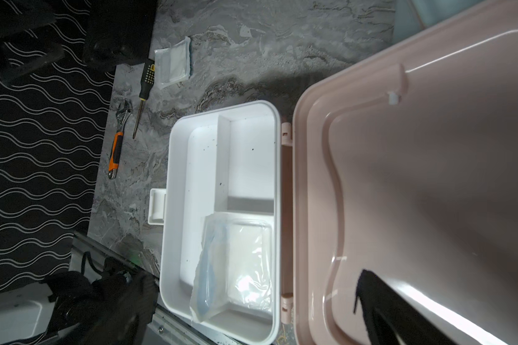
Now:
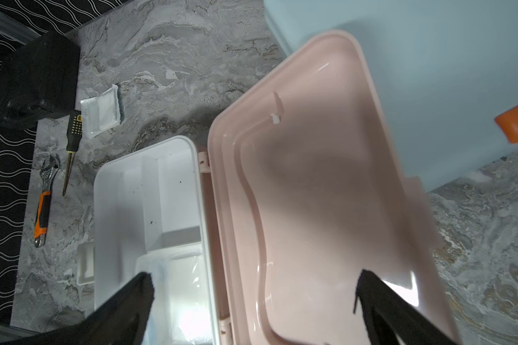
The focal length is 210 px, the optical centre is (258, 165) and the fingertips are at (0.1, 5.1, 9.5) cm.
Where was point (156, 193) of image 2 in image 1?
[226, 156]
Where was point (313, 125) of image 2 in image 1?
[451, 114]
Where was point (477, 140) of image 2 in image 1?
out of view
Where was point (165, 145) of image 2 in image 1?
[244, 109]
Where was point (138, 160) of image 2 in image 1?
[213, 119]
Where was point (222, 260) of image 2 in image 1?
[292, 240]
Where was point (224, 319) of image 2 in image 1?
[287, 297]
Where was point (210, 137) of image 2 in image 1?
[297, 108]
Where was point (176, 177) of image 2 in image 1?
[249, 144]
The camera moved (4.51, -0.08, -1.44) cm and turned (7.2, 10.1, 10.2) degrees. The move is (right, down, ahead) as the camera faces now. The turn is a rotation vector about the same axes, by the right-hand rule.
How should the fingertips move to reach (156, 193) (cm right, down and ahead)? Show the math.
In image 1: (226, 156)
Lens distortion: small
Without the rotation = (226, 156) rotated by (-7.2, -10.1, -10.2) degrees = (188, 192)
Shift in x = 188 - 156 = 32 px
Pixels from centre = 188 - 258 = -70 px
Depth = (focal length * move right - pixels from centre * move ahead) / shift = (210 * 4.51 - (-70) * (-1.44)) / 32 = (947.1 - 100.8) / 32 = 846.3 / 32 = 26.4 cm
Right of the camera ~ -12.9 cm
Down from the camera ~ 3.2 cm
From the fingertips = (right, down, depth) - fingertips = (-12.9, 3.2, 26.4) - (0.1, 5.1, 9.5) = (-13.0, -1.9, 16.9) cm
Between the fingers? no
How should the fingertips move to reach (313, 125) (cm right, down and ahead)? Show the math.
In image 1: (451, 114)
Lens distortion: small
Without the rotation = (451, 114) rotated by (-7.2, -10.1, -10.2) degrees = (380, 120)
Shift in x = 380 - 313 = 67 px
Pixels from centre = 380 - 258 = 122 px
Depth = (focal length * move right - pixels from centre * move ahead) / shift = (210 * 4.51 - 122 * (-1.44)) / 67 = (947.1 - (-175.68)) / 67 = 1122.78 / 67 = 16.8 cm
Right of the camera ~ 4.4 cm
Down from the camera ~ -3.0 cm
From the fingertips = (right, down, depth) - fingertips = (4.4, -3.0, 16.8) - (0.1, 5.1, 9.5) = (4.3, -8.1, 7.3) cm
Between the fingers? no
